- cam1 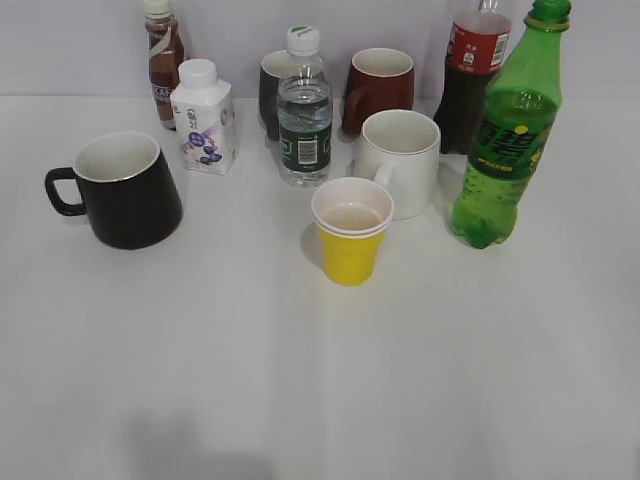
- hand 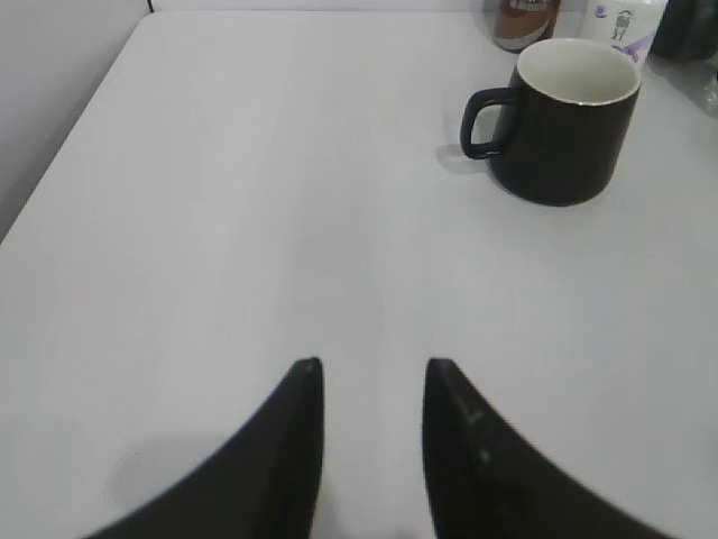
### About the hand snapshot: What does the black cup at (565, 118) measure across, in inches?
4.0 inches

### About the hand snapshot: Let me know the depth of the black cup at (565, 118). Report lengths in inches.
14.0 inches

